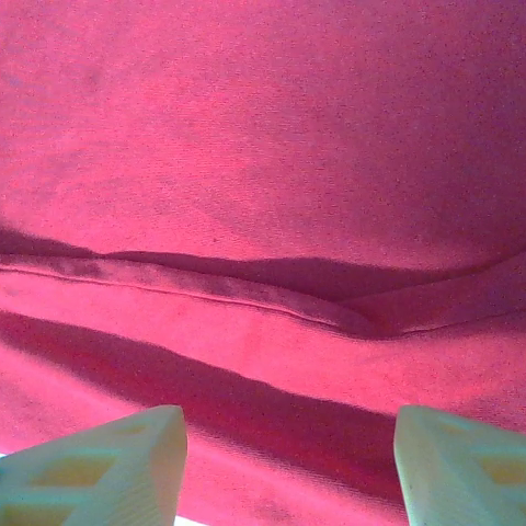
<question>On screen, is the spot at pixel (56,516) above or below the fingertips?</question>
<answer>below</answer>
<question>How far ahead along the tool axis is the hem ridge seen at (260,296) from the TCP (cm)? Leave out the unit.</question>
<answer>6.8</answer>
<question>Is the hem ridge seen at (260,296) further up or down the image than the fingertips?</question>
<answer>up</answer>
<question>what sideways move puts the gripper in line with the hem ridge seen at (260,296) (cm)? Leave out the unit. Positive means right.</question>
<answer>-1.0</answer>
